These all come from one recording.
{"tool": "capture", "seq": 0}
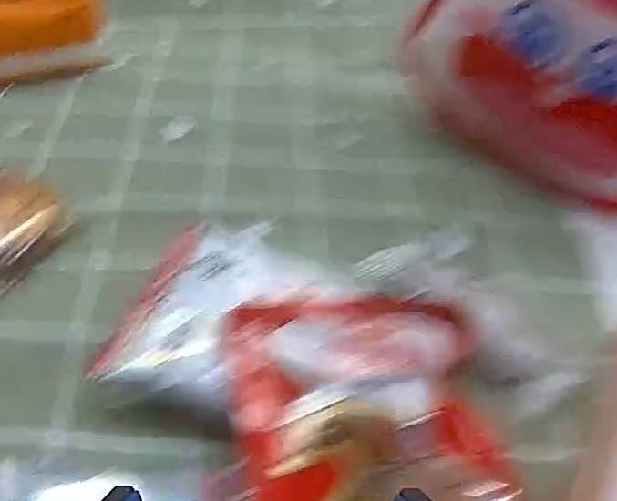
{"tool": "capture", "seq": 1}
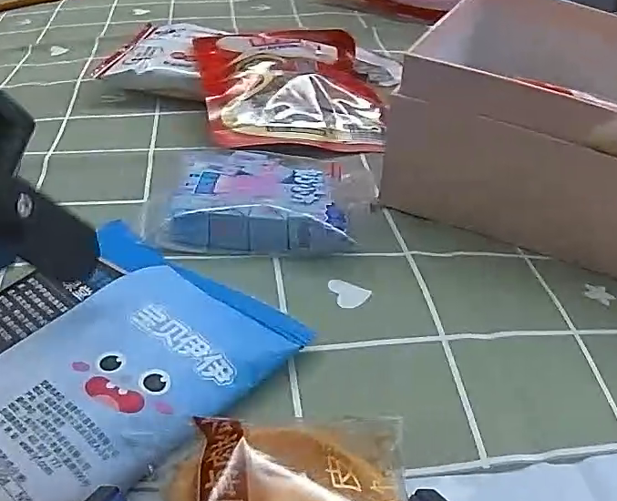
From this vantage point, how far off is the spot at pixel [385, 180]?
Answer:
About 28.3 cm
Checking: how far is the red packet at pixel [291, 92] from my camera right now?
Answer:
About 33.8 cm
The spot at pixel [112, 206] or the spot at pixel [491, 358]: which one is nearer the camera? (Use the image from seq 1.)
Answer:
The spot at pixel [491, 358]
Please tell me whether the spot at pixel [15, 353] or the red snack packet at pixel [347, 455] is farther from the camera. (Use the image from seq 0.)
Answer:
The spot at pixel [15, 353]
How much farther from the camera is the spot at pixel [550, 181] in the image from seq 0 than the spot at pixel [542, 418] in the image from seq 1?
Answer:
18.8 cm
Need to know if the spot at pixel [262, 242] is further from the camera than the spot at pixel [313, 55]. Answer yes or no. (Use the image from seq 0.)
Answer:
No
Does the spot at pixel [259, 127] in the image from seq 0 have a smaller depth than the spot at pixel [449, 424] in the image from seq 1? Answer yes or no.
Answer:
No
